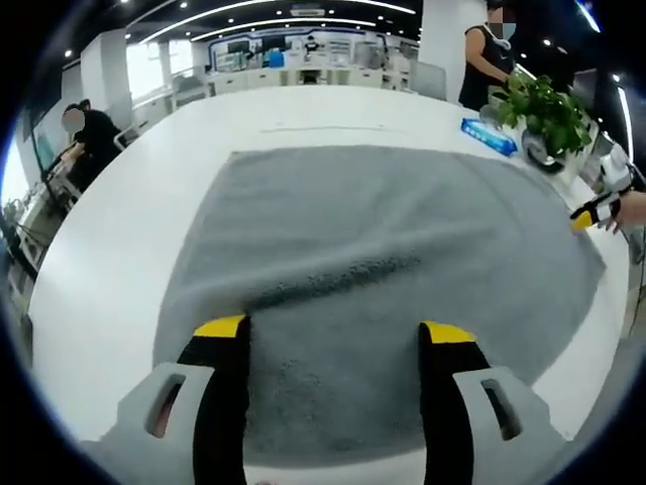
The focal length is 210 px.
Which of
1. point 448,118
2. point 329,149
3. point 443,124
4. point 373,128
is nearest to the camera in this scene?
point 329,149

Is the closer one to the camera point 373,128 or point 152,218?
point 152,218

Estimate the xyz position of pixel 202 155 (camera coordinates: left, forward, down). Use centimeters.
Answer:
(20.7, 28.0, -12.5)

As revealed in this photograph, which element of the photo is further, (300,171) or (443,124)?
(443,124)

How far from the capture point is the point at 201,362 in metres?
0.067

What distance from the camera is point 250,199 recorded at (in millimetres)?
203

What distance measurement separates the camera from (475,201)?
0.739 feet

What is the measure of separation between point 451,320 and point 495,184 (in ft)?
0.886

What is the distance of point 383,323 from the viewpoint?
124mm

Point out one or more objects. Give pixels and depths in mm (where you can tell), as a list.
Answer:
- blue packet [488,135]: 404 mm
- white desk [111,253]
- potted plant [540,111]

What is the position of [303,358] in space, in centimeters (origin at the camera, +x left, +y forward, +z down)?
(1.7, 10.7, 7.1)

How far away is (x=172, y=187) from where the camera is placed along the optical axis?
0.719ft

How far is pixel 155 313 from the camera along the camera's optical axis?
111mm

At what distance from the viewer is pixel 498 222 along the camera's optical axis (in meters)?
0.200

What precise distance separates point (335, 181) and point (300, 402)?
207mm

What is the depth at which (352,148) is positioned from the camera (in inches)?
11.65

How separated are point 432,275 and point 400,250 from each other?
0.033 metres

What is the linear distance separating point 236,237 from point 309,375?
0.121 metres
